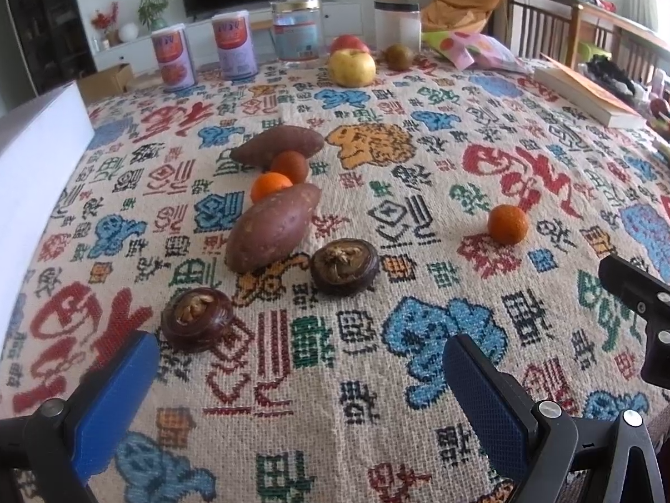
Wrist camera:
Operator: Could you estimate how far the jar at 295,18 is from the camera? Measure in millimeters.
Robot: The depth is 494 millimeters.
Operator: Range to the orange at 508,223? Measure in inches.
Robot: 8.3 inches from the camera.
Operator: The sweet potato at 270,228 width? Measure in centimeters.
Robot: Just about 3.8 centimeters.
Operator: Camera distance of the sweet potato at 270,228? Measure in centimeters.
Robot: The depth is 21.2 centimeters.
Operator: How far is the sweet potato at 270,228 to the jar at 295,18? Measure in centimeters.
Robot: Close to 46.0 centimeters.
